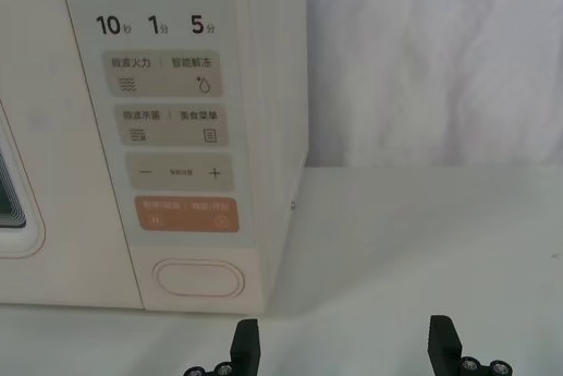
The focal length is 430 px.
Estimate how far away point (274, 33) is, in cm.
26.5
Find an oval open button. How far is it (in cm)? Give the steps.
Pixel: (198, 279)
Endpoints: (153, 276), (243, 280)
Size in the image = √((243 − 153)² + (280 − 276)²) = 90 px
Actual size ≈ 5.6 cm
Depth = focal length × actual size ÷ size in the image = 430 × 5.6 ÷ 90 = 26.8 cm
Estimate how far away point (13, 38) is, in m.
0.20
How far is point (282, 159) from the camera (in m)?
0.31
